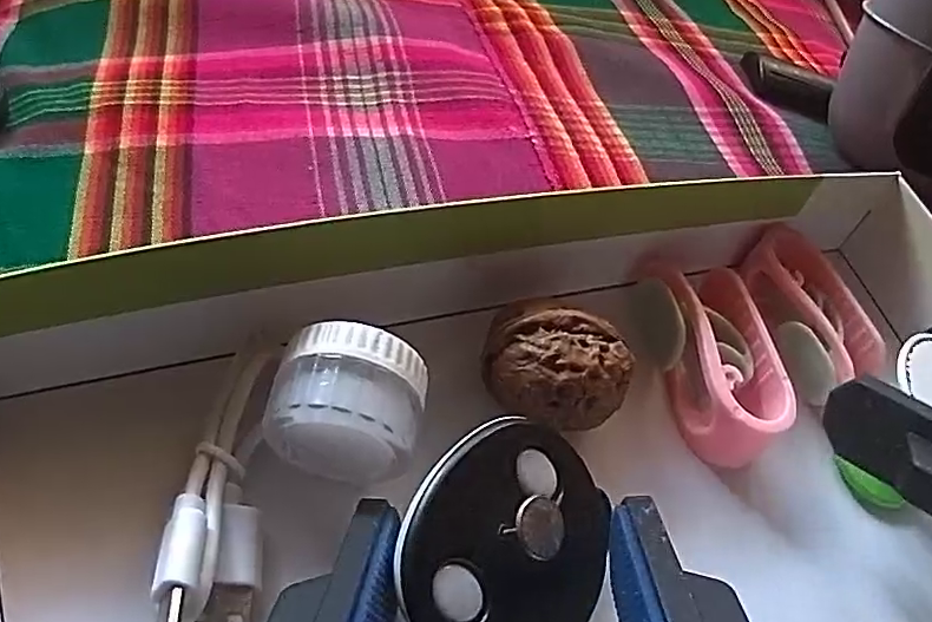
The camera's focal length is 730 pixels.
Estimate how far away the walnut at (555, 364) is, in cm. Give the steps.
Real size ≈ 2.9 cm
Edge pixels: (486, 338), (628, 392)
Size in the image = √((628 − 486)² + (392 − 338)²) = 152 px
Distance from the camera = focal length × real size ÷ size in the image = 730 × 2.9 ÷ 152 = 13.9 cm
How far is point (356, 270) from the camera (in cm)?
13.5
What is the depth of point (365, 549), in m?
0.10
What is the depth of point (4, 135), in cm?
15.8
